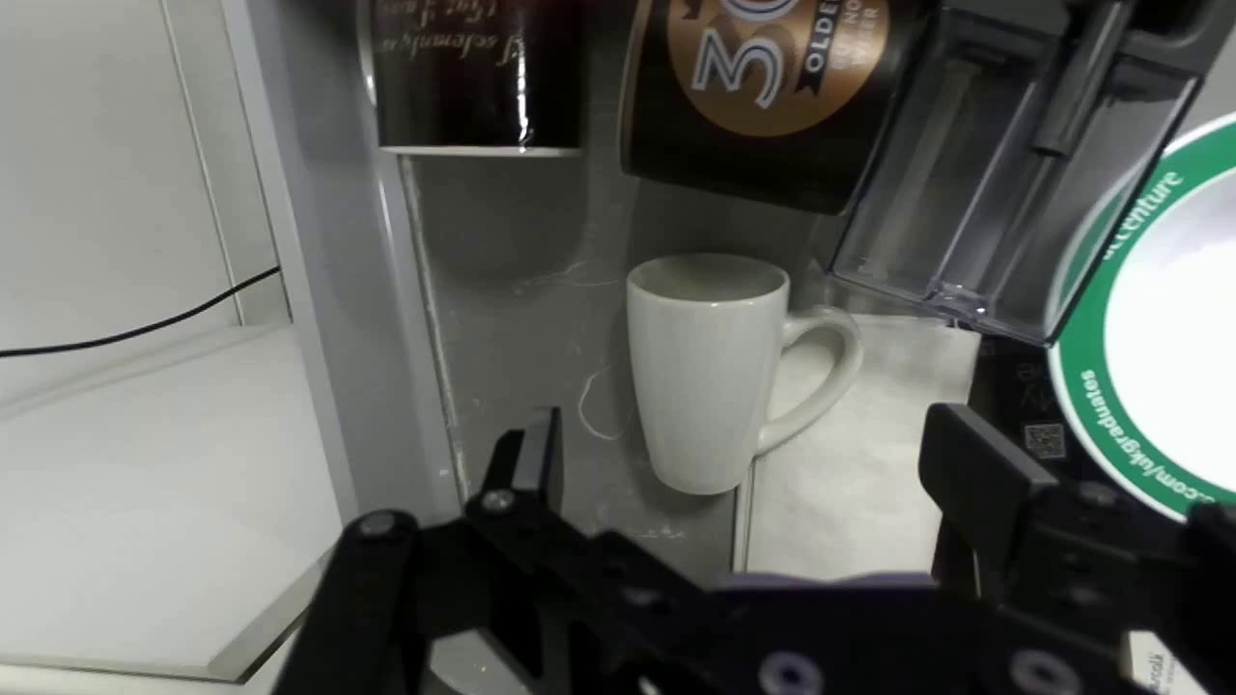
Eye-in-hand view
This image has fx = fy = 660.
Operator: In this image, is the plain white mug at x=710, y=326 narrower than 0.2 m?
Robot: Yes
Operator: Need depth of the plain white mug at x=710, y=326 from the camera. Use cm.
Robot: ~26.8 cm
